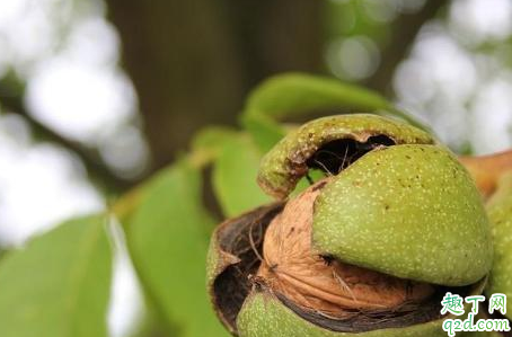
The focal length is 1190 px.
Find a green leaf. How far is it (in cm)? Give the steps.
Position in the image: (308, 103)
Endpoints: (245, 109), (416, 121)
Size in the image = √((416 - 245)² + (121 - 109)²) = 171 px
Real size ≈ 5.5 cm
Distance = focal length × real size / size in the image = 1190 × 5.5 / 171 = 38.3 cm
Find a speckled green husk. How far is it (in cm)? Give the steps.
Position in the image: (407, 218)
Endpoints: (319, 195), (488, 236)
Size in the image = √((488 - 319)² + (236 - 195)²) = 174 px
Real size ≈ 3.7 cm
Distance = focal length × real size / size in the image = 1190 × 3.7 / 174 = 25.3 cm
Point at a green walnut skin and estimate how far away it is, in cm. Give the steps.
Position in the image: (319, 134)
Endpoints: (258, 173), (409, 125)
Size in the image = √((409 - 258)² + (173 - 125)²) = 158 px
Real size ≈ 3.6 cm
Distance = focal length × real size / size in the image = 1190 × 3.6 / 158 = 27.1 cm
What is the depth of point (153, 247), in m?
0.376
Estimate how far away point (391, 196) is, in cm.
25.4
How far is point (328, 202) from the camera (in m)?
0.255
